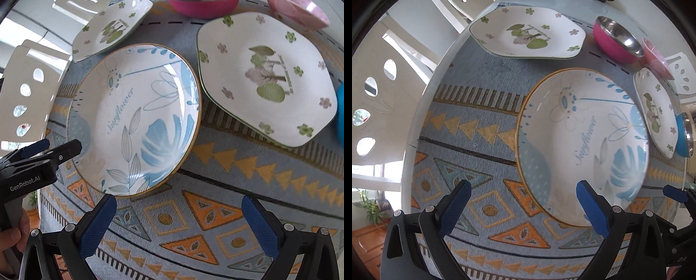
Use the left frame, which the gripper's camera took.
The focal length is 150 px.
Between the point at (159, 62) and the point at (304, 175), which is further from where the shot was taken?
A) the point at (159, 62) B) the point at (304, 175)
A
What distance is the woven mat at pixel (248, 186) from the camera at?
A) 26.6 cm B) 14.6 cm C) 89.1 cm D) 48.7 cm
B
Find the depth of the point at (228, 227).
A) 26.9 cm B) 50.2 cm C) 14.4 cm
C
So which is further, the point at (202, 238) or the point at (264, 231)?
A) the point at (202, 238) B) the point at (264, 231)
A
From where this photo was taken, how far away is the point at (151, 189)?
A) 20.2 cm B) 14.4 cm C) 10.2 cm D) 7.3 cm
B
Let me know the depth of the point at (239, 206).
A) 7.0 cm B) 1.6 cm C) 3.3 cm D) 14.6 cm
D
